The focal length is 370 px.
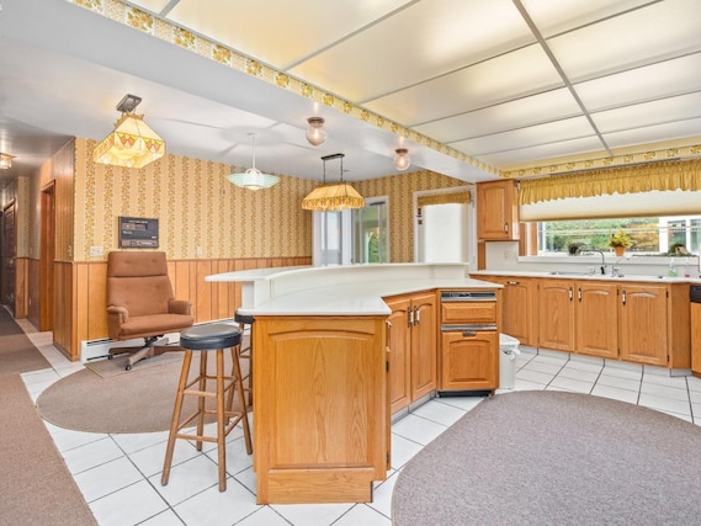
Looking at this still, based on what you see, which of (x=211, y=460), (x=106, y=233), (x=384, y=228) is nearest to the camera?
(x=211, y=460)

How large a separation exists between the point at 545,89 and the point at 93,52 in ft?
9.32

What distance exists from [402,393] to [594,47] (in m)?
2.42

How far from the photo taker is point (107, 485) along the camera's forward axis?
1.87 meters

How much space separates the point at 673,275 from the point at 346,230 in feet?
15.3

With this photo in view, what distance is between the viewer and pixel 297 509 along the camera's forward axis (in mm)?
1712

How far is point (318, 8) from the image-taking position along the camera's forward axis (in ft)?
5.96

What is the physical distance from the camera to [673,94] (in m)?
2.74

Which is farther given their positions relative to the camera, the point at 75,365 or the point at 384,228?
the point at 384,228

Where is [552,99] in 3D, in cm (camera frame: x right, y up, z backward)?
(155, 125, -285)

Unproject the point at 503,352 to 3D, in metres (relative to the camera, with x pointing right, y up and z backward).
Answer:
(1.31, -0.77, -3.18)

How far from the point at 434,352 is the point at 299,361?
147 centimetres

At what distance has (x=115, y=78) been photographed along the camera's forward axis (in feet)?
8.96

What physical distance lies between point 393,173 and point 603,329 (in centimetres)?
369

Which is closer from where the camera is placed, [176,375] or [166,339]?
[176,375]

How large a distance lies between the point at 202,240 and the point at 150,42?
3.78 m

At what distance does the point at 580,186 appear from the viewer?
180 inches

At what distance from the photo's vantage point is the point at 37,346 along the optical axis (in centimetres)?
459

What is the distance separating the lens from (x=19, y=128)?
3813 mm

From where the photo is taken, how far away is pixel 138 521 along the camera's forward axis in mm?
1617

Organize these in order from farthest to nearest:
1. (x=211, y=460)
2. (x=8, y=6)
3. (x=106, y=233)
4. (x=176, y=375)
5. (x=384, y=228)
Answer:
1. (x=384, y=228)
2. (x=106, y=233)
3. (x=176, y=375)
4. (x=211, y=460)
5. (x=8, y=6)

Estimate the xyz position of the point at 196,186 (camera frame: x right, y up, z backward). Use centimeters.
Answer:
(-218, 108, -524)
